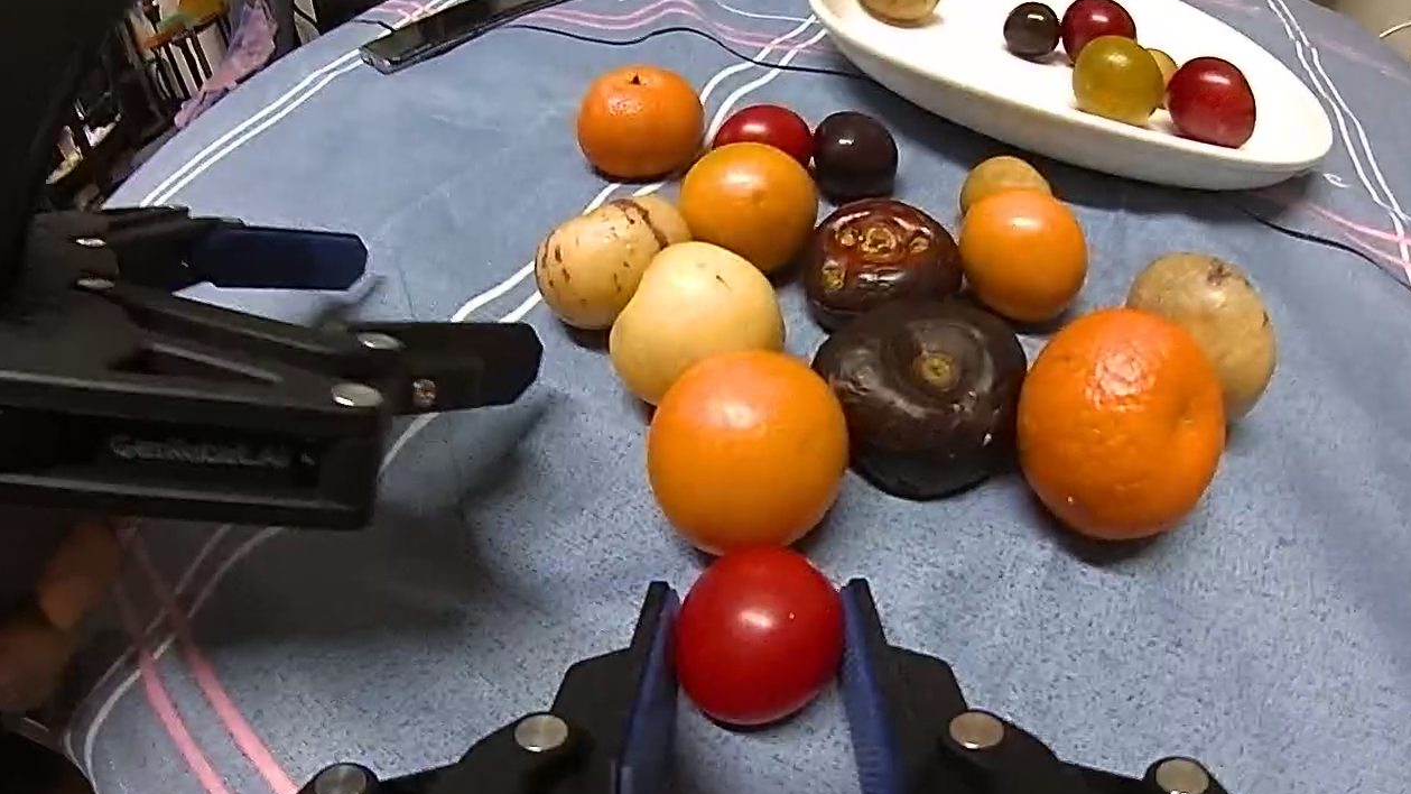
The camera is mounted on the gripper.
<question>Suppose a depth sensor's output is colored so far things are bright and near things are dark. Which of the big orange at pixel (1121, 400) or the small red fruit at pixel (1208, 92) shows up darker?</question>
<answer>The big orange.</answer>
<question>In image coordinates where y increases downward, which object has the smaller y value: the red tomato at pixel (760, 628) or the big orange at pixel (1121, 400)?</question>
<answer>The big orange.</answer>
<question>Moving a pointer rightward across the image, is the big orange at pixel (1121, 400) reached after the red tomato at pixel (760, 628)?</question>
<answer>Yes.</answer>
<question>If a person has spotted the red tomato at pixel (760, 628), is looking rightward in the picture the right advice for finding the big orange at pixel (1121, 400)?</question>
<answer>Yes.</answer>
